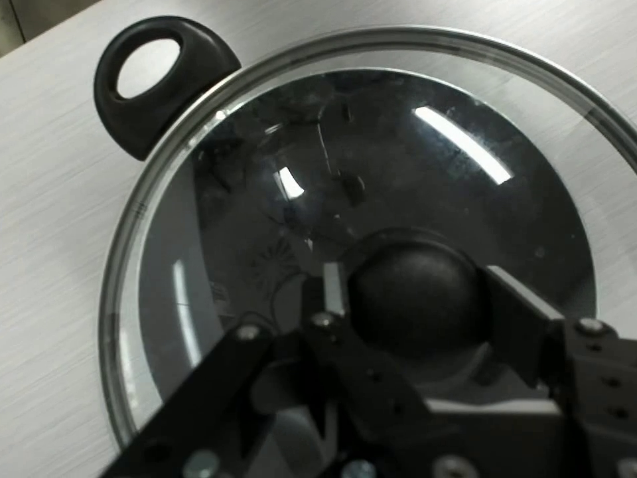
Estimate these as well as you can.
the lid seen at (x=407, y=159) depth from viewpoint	22.1 centimeters
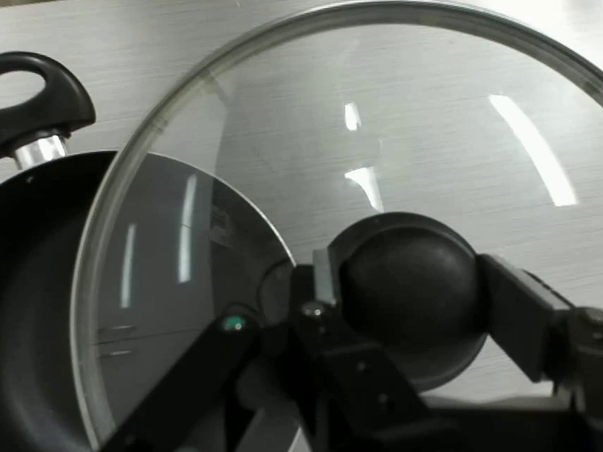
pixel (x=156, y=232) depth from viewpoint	22.3 centimeters
